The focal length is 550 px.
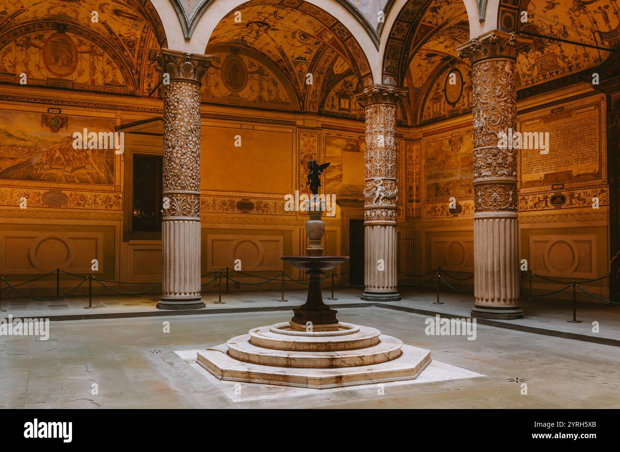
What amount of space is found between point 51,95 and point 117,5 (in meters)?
3.15

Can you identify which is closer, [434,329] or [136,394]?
[136,394]

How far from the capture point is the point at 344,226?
752 inches

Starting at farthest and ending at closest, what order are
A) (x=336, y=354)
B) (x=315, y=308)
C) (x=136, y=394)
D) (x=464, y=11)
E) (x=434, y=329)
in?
(x=464, y=11) > (x=434, y=329) > (x=315, y=308) > (x=336, y=354) > (x=136, y=394)

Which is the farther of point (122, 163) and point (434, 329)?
point (122, 163)

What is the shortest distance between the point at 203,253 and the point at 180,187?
5026 millimetres

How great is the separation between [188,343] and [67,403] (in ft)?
11.3

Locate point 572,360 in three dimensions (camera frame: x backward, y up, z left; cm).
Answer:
(-741, -181, -353)

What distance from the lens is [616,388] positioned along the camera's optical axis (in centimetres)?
585

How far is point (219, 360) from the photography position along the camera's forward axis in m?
6.80

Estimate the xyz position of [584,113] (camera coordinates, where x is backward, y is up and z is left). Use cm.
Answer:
(-1421, 290, -710)

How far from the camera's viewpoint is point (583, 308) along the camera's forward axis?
1273 centimetres

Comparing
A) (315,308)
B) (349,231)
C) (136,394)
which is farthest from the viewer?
(349,231)

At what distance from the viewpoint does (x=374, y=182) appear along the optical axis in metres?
14.6

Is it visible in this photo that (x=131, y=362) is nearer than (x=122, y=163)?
Yes

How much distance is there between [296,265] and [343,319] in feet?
13.2

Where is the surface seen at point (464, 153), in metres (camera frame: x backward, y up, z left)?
(-18.00, 2.36, -5.05)

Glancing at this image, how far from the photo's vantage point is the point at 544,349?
323 inches

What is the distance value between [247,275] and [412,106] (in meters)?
8.73

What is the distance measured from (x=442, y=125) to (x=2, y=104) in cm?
1355

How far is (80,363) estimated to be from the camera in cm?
704

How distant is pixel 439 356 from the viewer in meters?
7.65

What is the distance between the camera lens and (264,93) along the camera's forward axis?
719 inches
